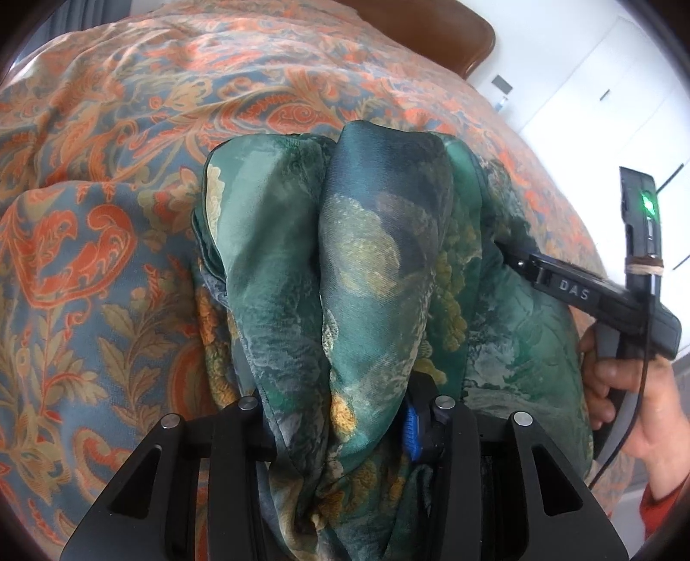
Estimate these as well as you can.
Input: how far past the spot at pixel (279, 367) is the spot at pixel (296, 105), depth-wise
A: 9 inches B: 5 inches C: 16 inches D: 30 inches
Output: B
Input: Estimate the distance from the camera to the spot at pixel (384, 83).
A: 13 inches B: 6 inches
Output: A
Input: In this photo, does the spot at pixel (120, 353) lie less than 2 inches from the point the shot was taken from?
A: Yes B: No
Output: B
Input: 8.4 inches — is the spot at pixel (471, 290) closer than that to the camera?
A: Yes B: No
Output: A
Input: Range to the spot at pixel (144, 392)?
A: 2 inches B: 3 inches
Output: B
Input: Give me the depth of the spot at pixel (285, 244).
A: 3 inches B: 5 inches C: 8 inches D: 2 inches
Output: A
